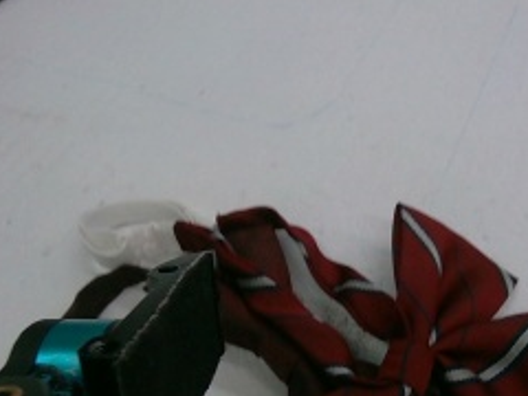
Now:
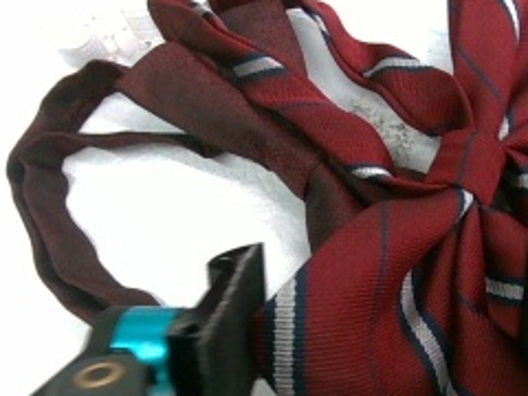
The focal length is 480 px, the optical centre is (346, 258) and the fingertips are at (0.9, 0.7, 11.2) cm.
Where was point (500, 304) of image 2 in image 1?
out of view
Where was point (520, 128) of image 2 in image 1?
[444, 337]
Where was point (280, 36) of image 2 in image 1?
[273, 256]
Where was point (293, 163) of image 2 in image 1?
[280, 358]
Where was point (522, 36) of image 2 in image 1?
[443, 270]
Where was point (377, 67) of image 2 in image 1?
[343, 286]
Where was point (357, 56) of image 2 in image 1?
[329, 274]
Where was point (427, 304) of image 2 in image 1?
out of view
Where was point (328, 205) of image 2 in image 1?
[306, 392]
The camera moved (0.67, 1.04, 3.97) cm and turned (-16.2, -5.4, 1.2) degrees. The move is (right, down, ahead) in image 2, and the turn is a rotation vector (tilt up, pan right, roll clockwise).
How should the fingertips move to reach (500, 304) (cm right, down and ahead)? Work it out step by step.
In image 1: out of view, so can't triangulate
Estimated depth: about 10.3 cm
Right of the camera = (x - centre x) * depth / focal length = (500 - 346) * 10.3 / 480 = 3.3 cm
Down from the camera = (y - centre y) * depth / focal length = (304 - 258) * 10.3 / 480 = 1.0 cm
From the fingertips = (right, down, depth) - fingertips = (3.3, 1.0, 10.3) - (0.9, 0.7, 11.2) = (2.4, 0.3, -0.9) cm
Between the fingers? maybe
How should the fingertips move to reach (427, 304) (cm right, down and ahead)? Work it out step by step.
In image 1: out of view, so can't triangulate
Estimated depth: about 9.6 cm
Right of the camera = (x - centre x) * depth / focal length = (427 - 346) * 9.6 / 480 = 1.6 cm
Down from the camera = (y - centre y) * depth / focal length = (304 - 258) * 9.6 / 480 = 0.9 cm
From the fingertips = (right, down, depth) - fingertips = (1.6, 0.9, 9.6) - (0.9, 0.7, 11.2) = (0.7, 0.2, -1.6) cm
Between the fingers? yes
